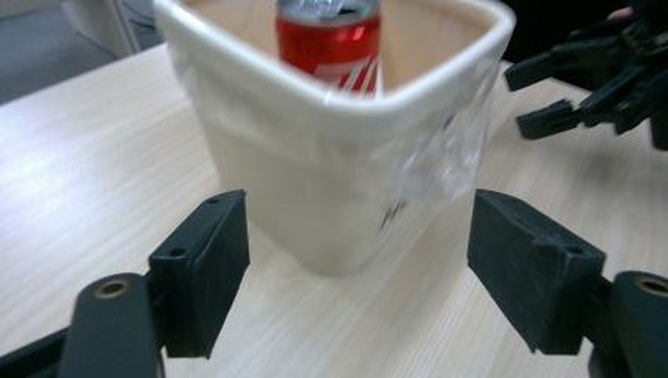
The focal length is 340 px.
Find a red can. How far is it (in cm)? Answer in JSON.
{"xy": [328, 29], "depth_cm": 16.6}
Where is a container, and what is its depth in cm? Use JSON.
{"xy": [348, 163], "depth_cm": 14.7}
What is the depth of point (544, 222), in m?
0.077
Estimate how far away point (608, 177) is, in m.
0.331
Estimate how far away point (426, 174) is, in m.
0.182
